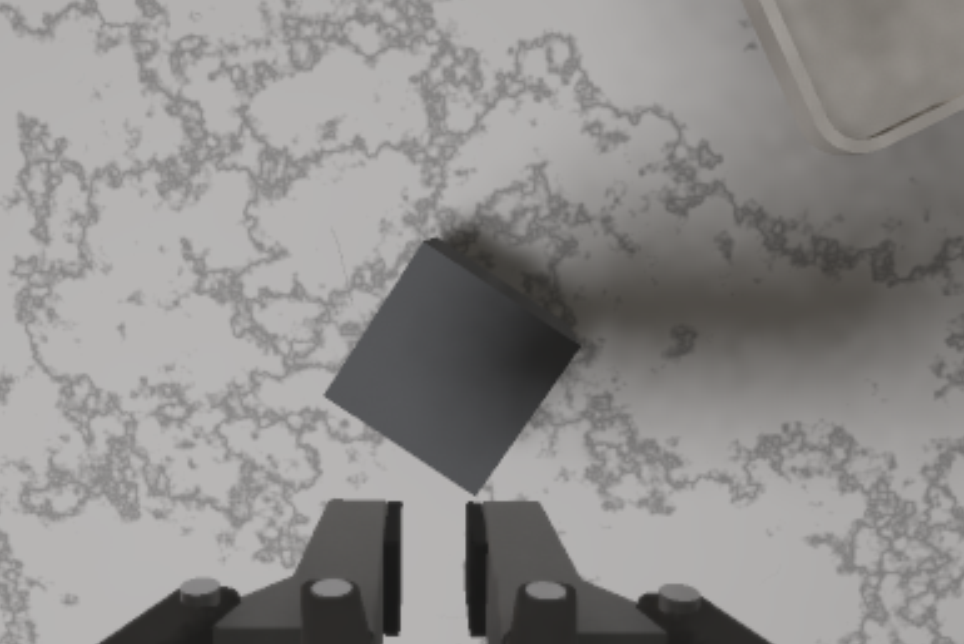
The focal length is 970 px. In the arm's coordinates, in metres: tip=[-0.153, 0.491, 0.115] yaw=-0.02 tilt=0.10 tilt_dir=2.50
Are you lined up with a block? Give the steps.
Block: at (454, 364)
Spot straight below the gripper: (461, 414)
Gap right in the image ≈ -0.002 m
Gap up in the image ≈ 0.013 m
Image right, in the arm's axes = (cos(yaw), sin(yaw)) = (cos(-0.02), sin(-0.02)) = (1.000, -0.020)
Image up, in the arm's axes = (-sin(yaw), cos(yaw)) = (0.020, 1.000)
Move = gap right * image right + gap up * image up = -0.002 * (1.000, -0.020) + 0.013 * (0.020, 1.000) = (-0.002, 0.013) m
New position = tip + move = (-0.153, 0.491) + (-0.002, 0.013) = (-0.155, 0.504) m
Length of the move = sqrt((-0.002)^2 + 0.013^2) = 0.013 m
Lined up (within 0.02 m)? 0.013 < 0.02, so yes
